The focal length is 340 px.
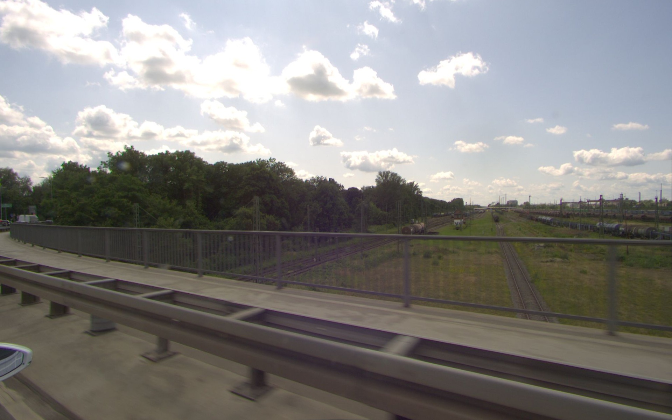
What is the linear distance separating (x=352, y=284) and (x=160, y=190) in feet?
168

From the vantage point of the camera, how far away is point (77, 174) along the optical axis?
69732 millimetres

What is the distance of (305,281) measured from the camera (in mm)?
43424

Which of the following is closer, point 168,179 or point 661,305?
point 661,305

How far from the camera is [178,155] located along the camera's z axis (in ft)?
258

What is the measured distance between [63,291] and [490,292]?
41940mm

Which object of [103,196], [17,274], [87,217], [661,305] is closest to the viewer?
[17,274]

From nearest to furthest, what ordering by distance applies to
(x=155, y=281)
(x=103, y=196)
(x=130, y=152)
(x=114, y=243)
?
1. (x=155, y=281)
2. (x=114, y=243)
3. (x=103, y=196)
4. (x=130, y=152)

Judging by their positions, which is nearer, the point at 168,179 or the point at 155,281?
the point at 155,281

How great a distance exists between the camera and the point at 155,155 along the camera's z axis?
79375mm

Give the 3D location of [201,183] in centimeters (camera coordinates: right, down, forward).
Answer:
(-3045, -708, 7753)

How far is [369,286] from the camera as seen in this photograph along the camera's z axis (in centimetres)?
4412

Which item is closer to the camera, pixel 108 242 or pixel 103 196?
pixel 108 242

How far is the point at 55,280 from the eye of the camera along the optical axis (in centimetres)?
410

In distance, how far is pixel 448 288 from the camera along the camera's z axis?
41.8 meters

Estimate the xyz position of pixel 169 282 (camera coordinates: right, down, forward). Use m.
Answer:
(-3.39, 1.29, 6.97)

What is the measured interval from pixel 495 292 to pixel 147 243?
39.4 metres

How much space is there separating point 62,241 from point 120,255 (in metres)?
5.37

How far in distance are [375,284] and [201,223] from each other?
4333 cm

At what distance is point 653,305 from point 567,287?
29.3ft

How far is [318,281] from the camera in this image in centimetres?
4182

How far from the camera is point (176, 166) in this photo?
256ft

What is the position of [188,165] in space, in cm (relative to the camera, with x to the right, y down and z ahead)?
(-3393, -1126, 7897)
